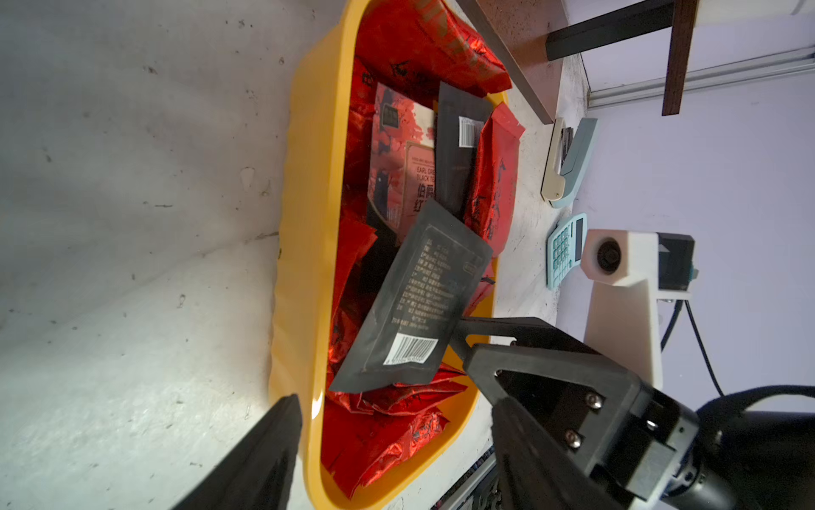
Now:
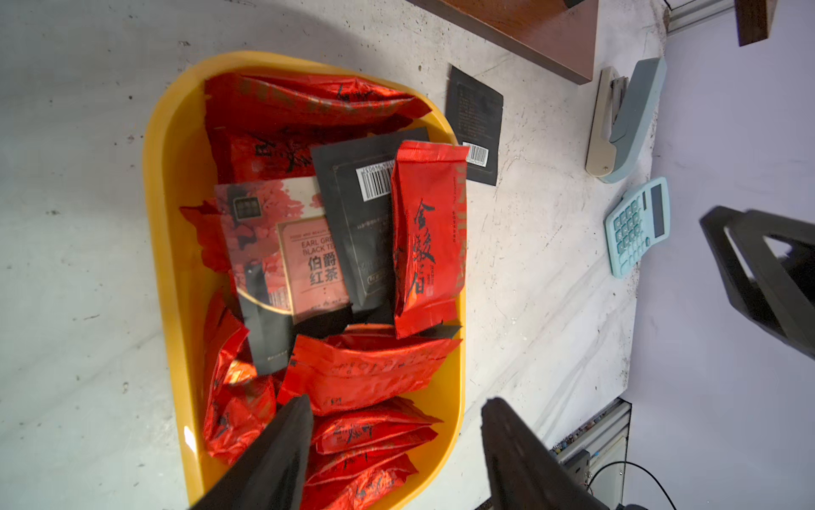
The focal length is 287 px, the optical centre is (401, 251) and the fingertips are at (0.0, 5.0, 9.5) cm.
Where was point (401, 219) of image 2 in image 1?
[487, 169]
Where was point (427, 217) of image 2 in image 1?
[501, 175]
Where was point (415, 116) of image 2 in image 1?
[490, 91]
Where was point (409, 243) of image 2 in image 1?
[492, 191]
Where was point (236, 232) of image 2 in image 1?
[379, 136]
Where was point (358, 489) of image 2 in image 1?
[414, 429]
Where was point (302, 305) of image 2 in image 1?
[404, 228]
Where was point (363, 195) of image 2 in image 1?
[459, 141]
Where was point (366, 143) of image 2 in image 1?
[467, 97]
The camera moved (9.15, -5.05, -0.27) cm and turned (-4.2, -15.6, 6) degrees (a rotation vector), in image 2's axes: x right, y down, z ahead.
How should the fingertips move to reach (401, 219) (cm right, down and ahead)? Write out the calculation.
In image 1: (487, 169)
Lens distortion: small
With the camera's turn undone = (487, 169) rotated by (4.2, 15.6, -6) degrees = (574, 119)
Parallax in x = 574 - 401 = 173 px
Pixels from centre = 574 - 401 = 173 px
Depth = (focal length * move right - pixels from centre * move ahead) / parallax = (287 * 9.15 - 173 * (-0.27)) / 173 = (2626.05 - (-46.71)) / 173 = 2672.76 / 173 = 15.4 cm
Right of the camera = (x - centre x) * depth / focal length = (401 - 401) * 15.4 / 287 = 0.0 cm
Down from the camera = (y - centre y) * depth / focal length = (219 - 251) * 15.4 / 287 = -1.7 cm
Offset = (right, down, depth) - fingertips = (0.0, -1.7, 15.4) - (0.0, 5.0, 9.5) = (0.0, -6.7, 5.9) cm
Between the fingers? no
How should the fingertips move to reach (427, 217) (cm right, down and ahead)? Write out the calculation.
In image 1: (501, 175)
Lens distortion: small
With the camera's turn undone = (501, 175) rotated by (4.2, 15.6, -6) degrees = (593, 122)
Parallax in x = 593 - 427 = 166 px
Pixels from centre = 593 - 401 = 192 px
Depth = (focal length * move right - pixels from centre * move ahead) / parallax = (287 * 9.15 - 192 * (-0.27)) / 166 = (2626.05 - (-51.84)) / 166 = 2677.89 / 166 = 16.1 cm
Right of the camera = (x - centre x) * depth / focal length = (427 - 401) * 16.1 / 287 = 1.5 cm
Down from the camera = (y - centre y) * depth / focal length = (217 - 251) * 16.1 / 287 = -1.9 cm
Offset = (right, down, depth) - fingertips = (1.5, -1.9, 16.1) - (0.0, 5.0, 9.5) = (1.5, -6.9, 6.6) cm
Between the fingers? no
